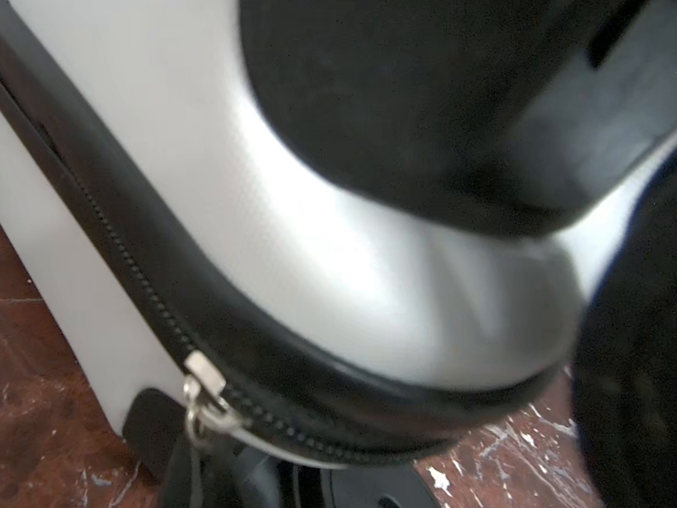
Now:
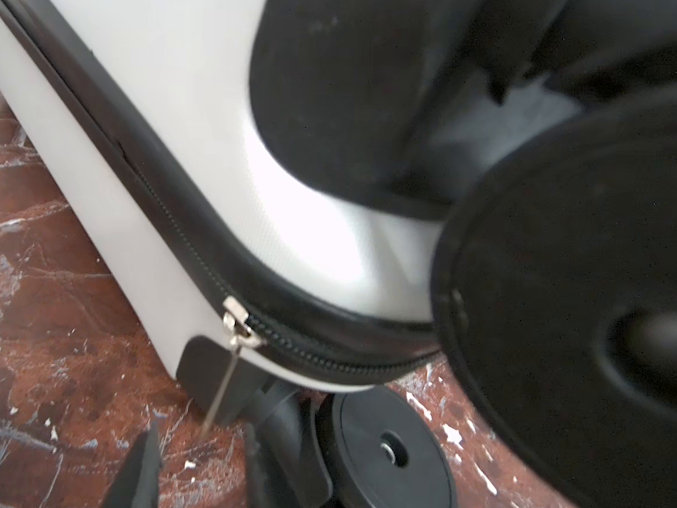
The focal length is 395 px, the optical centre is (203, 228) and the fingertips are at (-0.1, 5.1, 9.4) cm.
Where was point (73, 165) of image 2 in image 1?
out of view
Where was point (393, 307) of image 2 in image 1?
[457, 368]
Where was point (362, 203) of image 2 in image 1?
[410, 208]
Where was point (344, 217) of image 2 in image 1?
[384, 228]
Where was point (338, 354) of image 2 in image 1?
[362, 438]
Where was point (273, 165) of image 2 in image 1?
[274, 144]
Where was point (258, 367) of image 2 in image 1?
[232, 437]
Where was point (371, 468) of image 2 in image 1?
out of view
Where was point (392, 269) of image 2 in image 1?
[457, 310]
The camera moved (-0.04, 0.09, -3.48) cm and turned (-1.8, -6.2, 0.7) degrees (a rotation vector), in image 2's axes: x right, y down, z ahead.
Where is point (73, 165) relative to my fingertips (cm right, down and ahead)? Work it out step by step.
In image 1: out of view, so can't triangulate
Depth by eye ≈ 21.4 cm
Right of the camera ≈ -7.0 cm
Down from the camera ≈ -3.2 cm
From the fingertips = (right, down, depth) - fingertips = (-7.0, -3.2, 21.4) - (-0.1, 5.1, 9.4) = (-6.9, -8.3, 12.0) cm
If I closed now, would that point be between the fingertips? no
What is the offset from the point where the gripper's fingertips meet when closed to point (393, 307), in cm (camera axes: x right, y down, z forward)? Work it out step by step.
In image 1: (457, 368)
Lens distortion: small
With the camera's turn undone = (457, 368) rotated by (1.8, 6.2, -0.7) degrees = (521, 361)
Shift in x = 521 - 393 = 128 px
Pixels from centre = 521 - 203 = 318 px
Depth = (focal length · move right - pixels from centre · move ahead) / shift = (395 · (-0.04) - 318 · (-3.48)) / 128 = (-15.8 - (-1106.64)) / 128 = 1090.84 / 128 = 8.5 cm
Right of the camera = (x - centre x) · depth / focal length = (393 - 203) · 8.5 / 395 = 4.1 cm
Down from the camera = (y - centre y) · depth / focal length = (307 - 228) · 8.5 / 395 = 1.7 cm
From the fingertips = (right, down, depth) - fingertips = (4.1, 1.7, 8.5) - (-0.1, 5.1, 9.4) = (4.2, -3.4, -0.9) cm
If I closed now, would that point be between the fingertips? no
